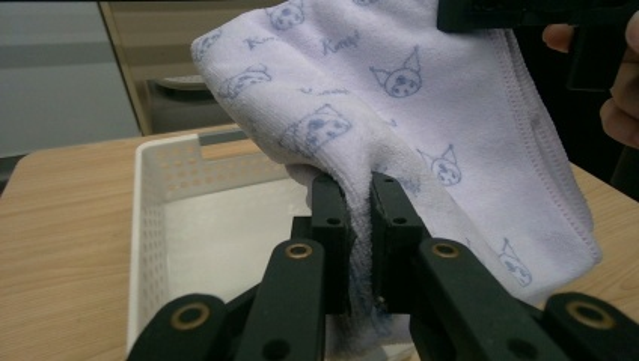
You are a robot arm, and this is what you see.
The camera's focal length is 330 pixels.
At what distance from the camera does the spot at (x=204, y=91) appear in m? Digits only.
1.935
Of the two, the spot at (x=131, y=30) and the white perforated plastic basket at pixel (x=162, y=187), which one is farther back?
spot at (x=131, y=30)
Distance from camera to the spot at (x=118, y=342): does it exceed 0.6 metres?
Nope
Let me know the depth of the spot at (x=476, y=333). Answer in m. Digits only.
0.049
distance from camera to the spot at (x=519, y=187) in m? Digits only.
0.174
Quick one: depth of the spot at (x=70, y=271) in m? Digits only.
0.324
Q: distance between the spot at (x=131, y=30) and the white perforated plastic basket at pixel (x=162, y=187) in m? Digits only.
1.103
